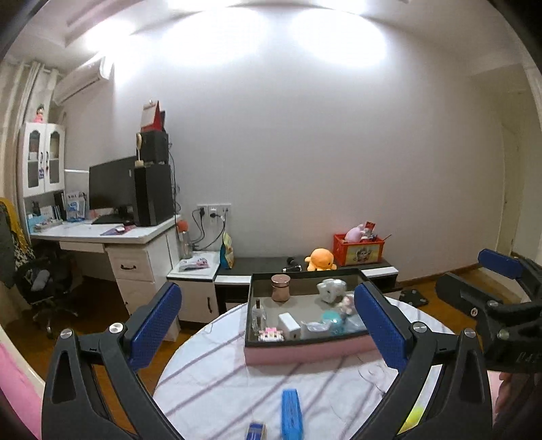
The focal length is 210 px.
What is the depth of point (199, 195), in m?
1.39
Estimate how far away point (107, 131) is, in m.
1.25
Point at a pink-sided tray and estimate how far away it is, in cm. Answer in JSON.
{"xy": [305, 352], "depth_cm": 27.5}
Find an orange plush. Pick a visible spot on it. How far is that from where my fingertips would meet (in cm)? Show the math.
Where the fingertips would meet: pixel (265, 277), depth ≈ 13.1 cm
Orange plush: pixel (320, 259), depth ≈ 119.1 cm
Ahead = object depth − fingertip depth = 119.1 − 13.1 = 106.0 cm
Right of the fingertips ≈ 32.3 cm
Down from the fingertips ≈ 17.8 cm
Straight-line distance = √(ahead² + right² + down²) = √(106.0² + 32.3² + 17.8²) = 112.2 cm
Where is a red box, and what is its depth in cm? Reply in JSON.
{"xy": [358, 248], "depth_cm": 125.7}
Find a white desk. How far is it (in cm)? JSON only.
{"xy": [112, 237], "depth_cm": 90.2}
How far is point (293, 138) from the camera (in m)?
1.30
